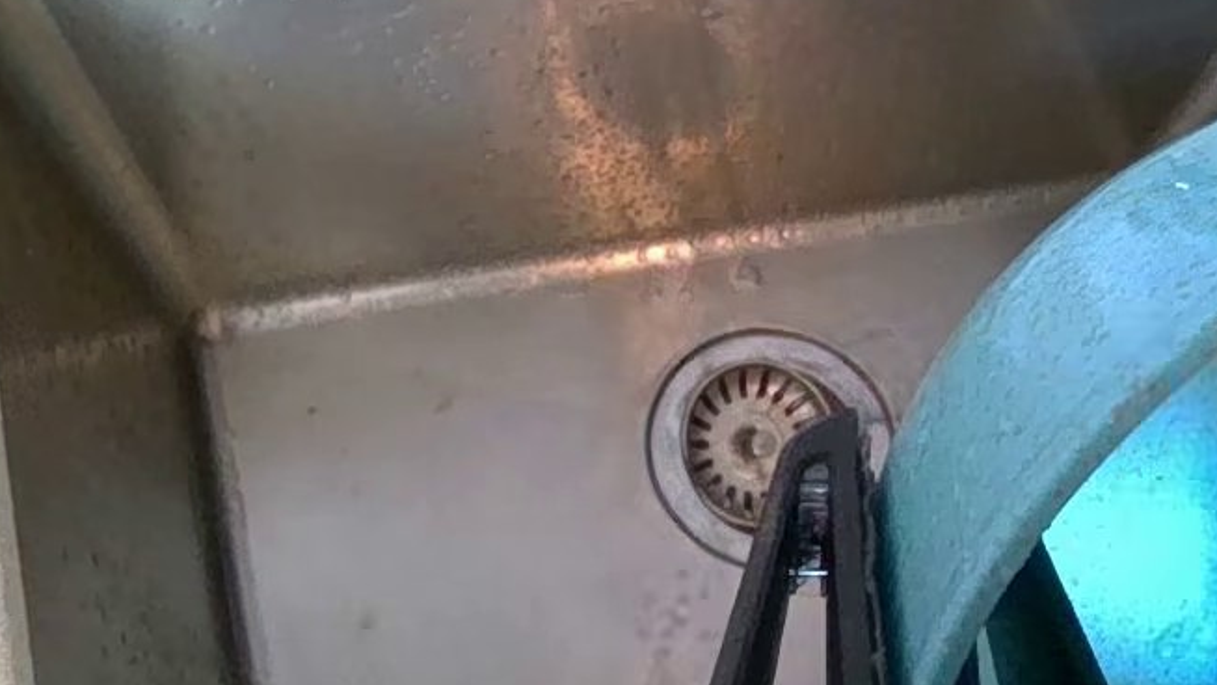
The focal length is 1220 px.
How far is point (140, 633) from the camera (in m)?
0.371
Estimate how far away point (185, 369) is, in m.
0.496
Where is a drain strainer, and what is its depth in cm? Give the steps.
Pixel: (758, 386)
Edges: (660, 496), (849, 363)
Span in pixels = sqrt((849 - 660)^2 + (496 - 363)^2) = 231 px
True span: about 11.0 cm
Depth = focal length * true span / span in pixels = 1220 * 11.0 / 231 = 58.1 cm
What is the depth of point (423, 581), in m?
0.514
